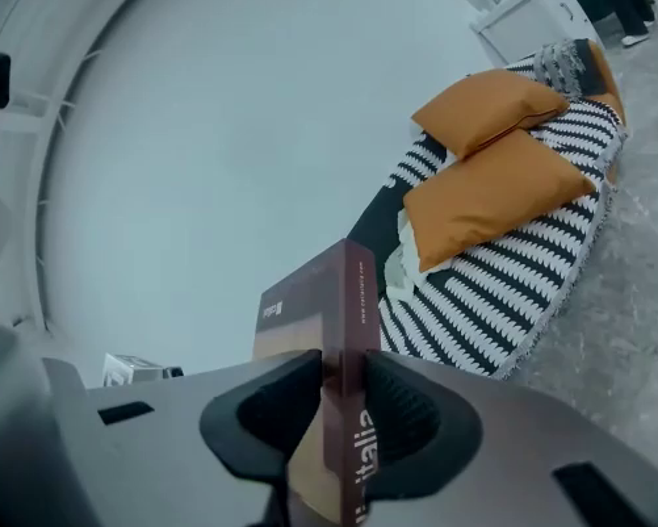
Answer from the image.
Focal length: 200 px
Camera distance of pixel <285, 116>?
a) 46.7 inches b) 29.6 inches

b) 29.6 inches

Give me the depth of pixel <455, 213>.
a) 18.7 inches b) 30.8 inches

a) 18.7 inches

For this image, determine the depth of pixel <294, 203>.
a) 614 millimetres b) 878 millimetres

b) 878 millimetres

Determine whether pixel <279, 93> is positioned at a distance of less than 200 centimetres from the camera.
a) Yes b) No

a) Yes

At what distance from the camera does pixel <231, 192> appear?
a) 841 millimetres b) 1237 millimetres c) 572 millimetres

a) 841 millimetres

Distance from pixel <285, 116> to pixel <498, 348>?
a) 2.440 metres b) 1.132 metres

b) 1.132 metres

